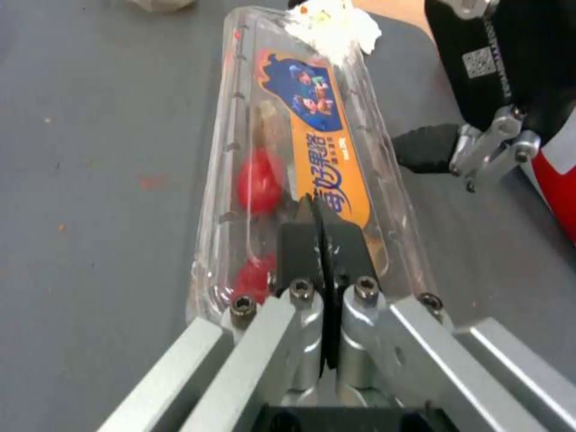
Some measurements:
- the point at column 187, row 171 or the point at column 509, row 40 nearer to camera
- the point at column 509, row 40
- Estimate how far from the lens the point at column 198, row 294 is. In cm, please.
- 13.8 centimeters
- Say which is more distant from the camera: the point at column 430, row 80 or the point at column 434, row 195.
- the point at column 430, row 80
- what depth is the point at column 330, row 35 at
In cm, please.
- 29.2 centimeters
